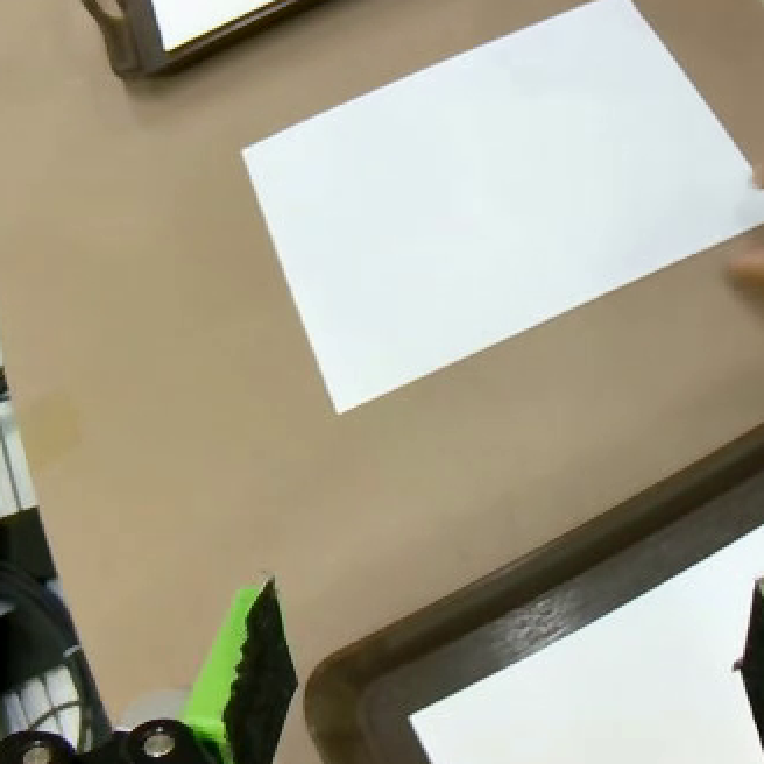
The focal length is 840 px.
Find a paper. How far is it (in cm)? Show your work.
Pixel: (450, 210)
Opposite edges: (289, 282), (699, 98)
Size in pixels = sqrt((699 - 289)^2 + (282 - 98)^2) = 449 px
Real size: about 29.4 cm
Depth = focal length * real size / size in pixels = 840 * 29.4 / 449 = 55.0 cm
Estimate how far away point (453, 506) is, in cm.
45.3
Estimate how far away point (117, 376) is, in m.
0.498
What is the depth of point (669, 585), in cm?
42.1
